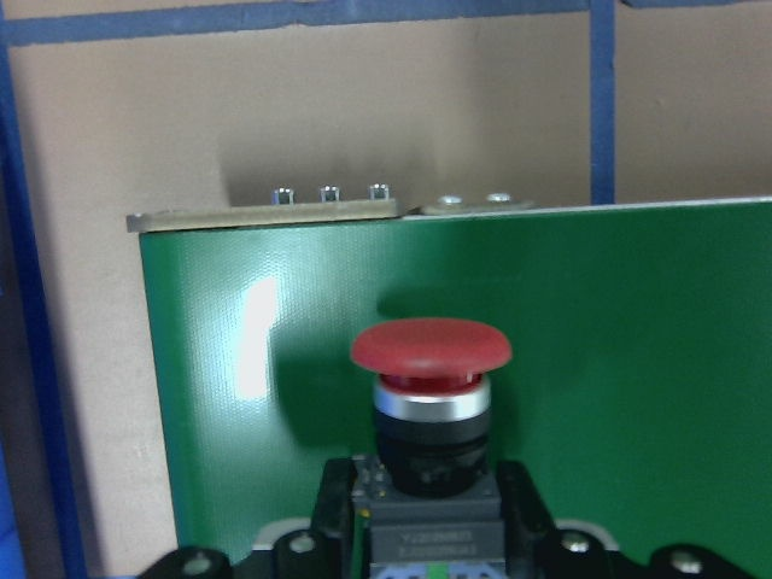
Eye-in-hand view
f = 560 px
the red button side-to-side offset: 6 mm to the left
